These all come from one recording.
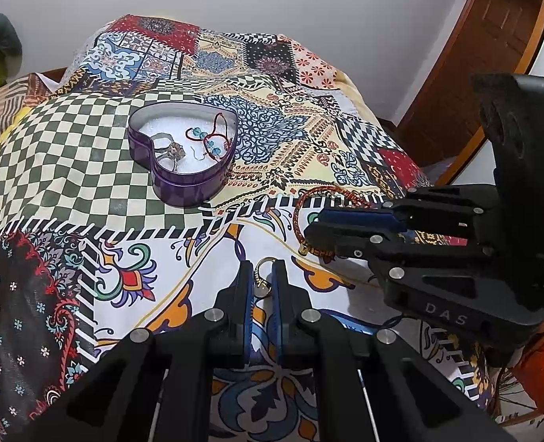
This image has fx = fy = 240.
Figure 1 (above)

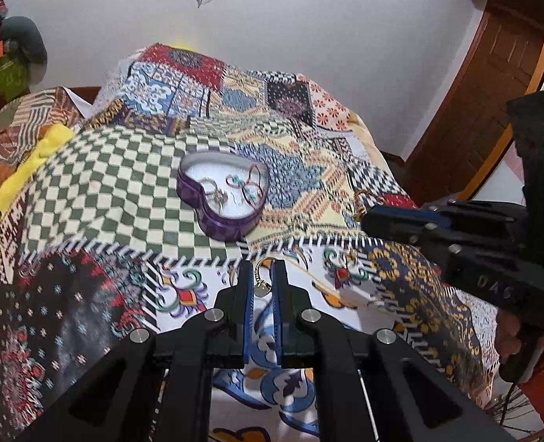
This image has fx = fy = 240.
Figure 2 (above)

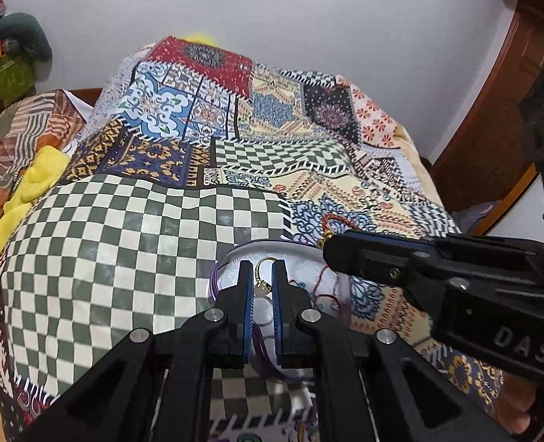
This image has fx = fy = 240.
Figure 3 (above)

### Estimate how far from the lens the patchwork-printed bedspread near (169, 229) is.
Around 17cm

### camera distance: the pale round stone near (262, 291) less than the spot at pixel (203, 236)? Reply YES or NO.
YES

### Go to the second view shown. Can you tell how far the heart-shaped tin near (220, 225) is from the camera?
Around 21cm

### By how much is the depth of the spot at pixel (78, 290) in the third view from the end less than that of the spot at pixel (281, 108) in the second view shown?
56cm

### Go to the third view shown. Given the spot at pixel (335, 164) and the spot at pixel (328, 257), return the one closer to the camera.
The spot at pixel (328, 257)

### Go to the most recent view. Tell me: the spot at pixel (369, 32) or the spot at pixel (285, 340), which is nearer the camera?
The spot at pixel (285, 340)

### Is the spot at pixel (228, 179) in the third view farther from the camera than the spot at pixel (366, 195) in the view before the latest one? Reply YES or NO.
NO

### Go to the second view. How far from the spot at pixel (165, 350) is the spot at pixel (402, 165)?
Around 248cm

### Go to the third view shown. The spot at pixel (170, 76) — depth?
Around 35cm

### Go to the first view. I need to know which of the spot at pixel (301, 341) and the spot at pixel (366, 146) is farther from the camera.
The spot at pixel (366, 146)

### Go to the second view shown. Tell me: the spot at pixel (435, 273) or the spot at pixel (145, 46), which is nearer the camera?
The spot at pixel (435, 273)

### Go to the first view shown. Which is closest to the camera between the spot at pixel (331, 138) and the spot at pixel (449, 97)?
The spot at pixel (331, 138)

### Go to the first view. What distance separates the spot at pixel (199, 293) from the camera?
Around 12cm

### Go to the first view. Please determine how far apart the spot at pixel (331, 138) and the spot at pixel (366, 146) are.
Around 9cm

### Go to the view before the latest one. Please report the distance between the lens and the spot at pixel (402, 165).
Around 209cm

